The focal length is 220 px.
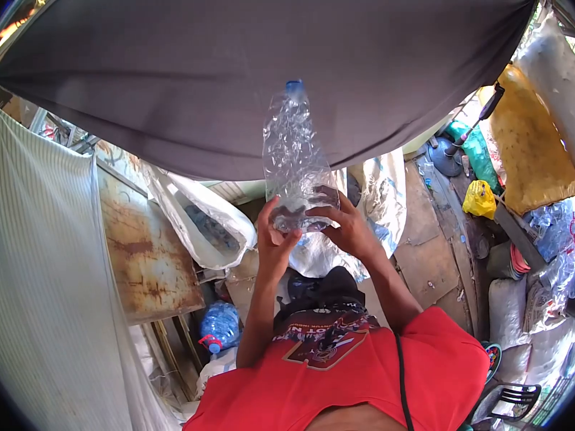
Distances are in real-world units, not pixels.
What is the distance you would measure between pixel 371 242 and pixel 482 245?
1.730m

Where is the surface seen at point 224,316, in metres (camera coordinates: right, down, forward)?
(-0.389, 0.628, 1.225)

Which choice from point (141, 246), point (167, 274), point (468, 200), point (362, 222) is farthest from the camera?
point (468, 200)

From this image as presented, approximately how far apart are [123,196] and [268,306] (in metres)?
0.849

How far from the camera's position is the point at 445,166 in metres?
1.535

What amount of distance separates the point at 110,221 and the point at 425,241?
188.3 centimetres

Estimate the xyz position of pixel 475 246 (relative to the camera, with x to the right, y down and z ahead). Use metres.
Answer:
(1.553, 0.291, 1.318)

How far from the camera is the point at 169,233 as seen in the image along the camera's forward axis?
117.6 cm

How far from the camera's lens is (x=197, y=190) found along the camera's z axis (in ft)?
2.929

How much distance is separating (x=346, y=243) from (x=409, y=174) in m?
1.561

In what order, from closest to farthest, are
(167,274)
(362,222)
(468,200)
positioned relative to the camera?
(362,222)
(167,274)
(468,200)

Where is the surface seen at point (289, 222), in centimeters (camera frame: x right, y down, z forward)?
(0.4, 1.2, 39.2)

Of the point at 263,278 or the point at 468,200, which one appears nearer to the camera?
the point at 263,278

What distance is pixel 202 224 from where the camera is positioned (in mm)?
1267

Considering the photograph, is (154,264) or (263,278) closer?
(263,278)

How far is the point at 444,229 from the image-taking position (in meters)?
1.443

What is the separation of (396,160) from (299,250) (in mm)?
707

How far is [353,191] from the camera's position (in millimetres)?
1354

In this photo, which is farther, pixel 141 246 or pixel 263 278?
pixel 141 246

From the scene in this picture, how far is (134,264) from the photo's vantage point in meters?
0.745

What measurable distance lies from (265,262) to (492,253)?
204.0 centimetres

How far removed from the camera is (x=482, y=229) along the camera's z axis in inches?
55.17

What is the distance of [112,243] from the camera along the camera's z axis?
652mm
